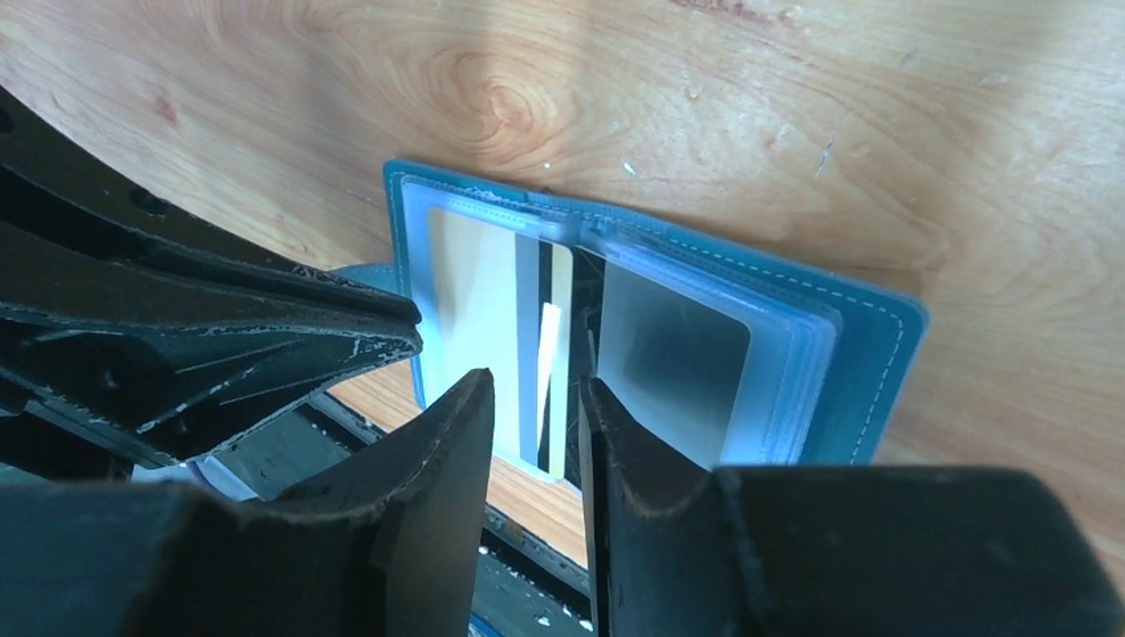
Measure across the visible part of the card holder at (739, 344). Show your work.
Real size: about 17.6 cm
Edges: (351, 270), (880, 434)
Size in pixels = sqrt((880 - 351)^2 + (434 - 270)^2) = 554 px
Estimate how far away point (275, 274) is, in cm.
16.0
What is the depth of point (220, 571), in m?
0.038
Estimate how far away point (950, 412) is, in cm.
12.4
